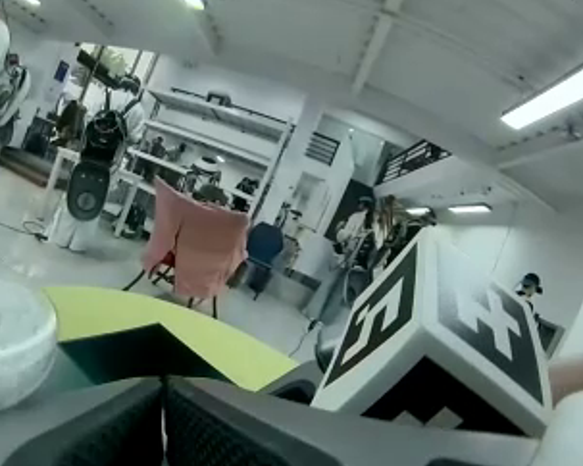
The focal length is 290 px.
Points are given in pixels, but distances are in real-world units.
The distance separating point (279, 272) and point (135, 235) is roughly 1.9 metres.
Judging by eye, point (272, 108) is 4.8 metres from the camera.
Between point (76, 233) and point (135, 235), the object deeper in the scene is point (135, 235).
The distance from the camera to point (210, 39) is 3.5 metres.
